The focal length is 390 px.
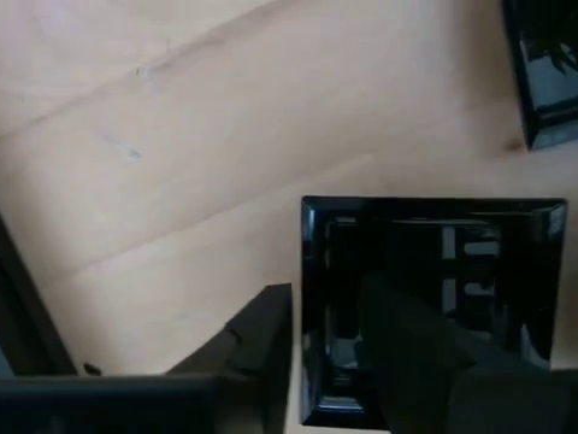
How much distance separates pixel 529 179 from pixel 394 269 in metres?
0.045

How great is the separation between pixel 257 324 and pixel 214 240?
0.147ft

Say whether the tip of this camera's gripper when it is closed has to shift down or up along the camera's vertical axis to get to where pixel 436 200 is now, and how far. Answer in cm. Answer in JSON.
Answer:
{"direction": "up", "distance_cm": 2.5}

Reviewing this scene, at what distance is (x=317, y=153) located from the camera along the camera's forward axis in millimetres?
109

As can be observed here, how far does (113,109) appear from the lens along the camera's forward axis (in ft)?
0.368

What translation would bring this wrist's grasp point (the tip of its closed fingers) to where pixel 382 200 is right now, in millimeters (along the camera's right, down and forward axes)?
(16, -25, -4)

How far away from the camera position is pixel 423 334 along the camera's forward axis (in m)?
0.070

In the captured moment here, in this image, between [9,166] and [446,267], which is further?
[9,166]

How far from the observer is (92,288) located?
120mm

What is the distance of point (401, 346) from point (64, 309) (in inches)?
4.11

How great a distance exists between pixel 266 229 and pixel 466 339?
0.061 metres

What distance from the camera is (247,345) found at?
0.219ft

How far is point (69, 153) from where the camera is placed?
4.52 inches

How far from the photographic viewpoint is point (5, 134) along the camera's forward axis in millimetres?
116

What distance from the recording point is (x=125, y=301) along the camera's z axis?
0.120 meters

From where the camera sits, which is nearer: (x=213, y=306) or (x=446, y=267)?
(x=446, y=267)

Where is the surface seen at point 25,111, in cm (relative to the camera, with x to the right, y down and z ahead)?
(-7.8, -3.1, 11.4)

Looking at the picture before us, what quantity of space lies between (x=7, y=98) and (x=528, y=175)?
150mm

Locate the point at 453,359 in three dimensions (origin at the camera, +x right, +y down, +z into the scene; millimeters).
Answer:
(26, 22, 61)

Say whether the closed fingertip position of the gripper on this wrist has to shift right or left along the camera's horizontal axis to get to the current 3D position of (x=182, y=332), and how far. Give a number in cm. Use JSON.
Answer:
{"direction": "left", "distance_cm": 4.2}

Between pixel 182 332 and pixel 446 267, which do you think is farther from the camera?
pixel 182 332

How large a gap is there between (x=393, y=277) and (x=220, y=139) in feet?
0.197

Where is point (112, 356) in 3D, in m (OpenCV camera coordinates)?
(-0.056, 0.044, 0.123)

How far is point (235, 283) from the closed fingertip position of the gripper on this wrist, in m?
0.026

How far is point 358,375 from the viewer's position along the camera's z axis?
3.97 inches
